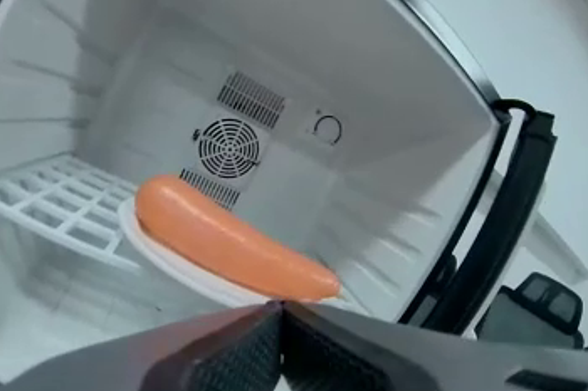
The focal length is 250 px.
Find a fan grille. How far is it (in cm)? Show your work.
Location: (229, 146)
Opposite edges: (197, 149), (259, 149)
Size in pixels = 259 − 197 = 62 px
True size ≈ 8.4 cm
Depth = focal length × true size / size in pixels = 250 × 8.4 / 62 = 33.9 cm
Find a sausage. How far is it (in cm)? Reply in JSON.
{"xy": [180, 217], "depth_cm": 17.0}
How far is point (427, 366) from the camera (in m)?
0.05
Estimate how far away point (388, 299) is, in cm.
23.3
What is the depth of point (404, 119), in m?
0.28
